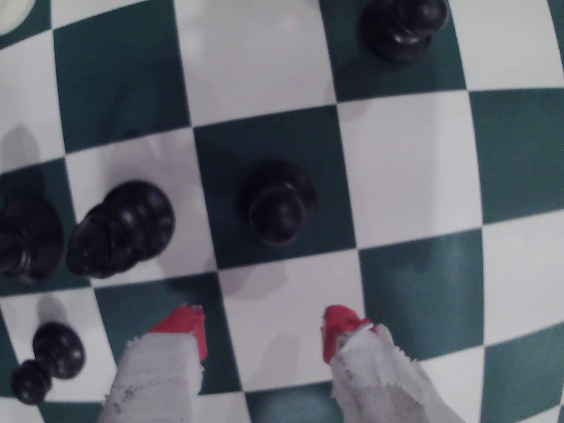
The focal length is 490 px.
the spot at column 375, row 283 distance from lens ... 13cm
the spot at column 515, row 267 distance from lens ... 13cm
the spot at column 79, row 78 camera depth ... 12cm
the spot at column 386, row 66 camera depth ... 12cm
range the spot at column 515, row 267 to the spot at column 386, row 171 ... 5cm
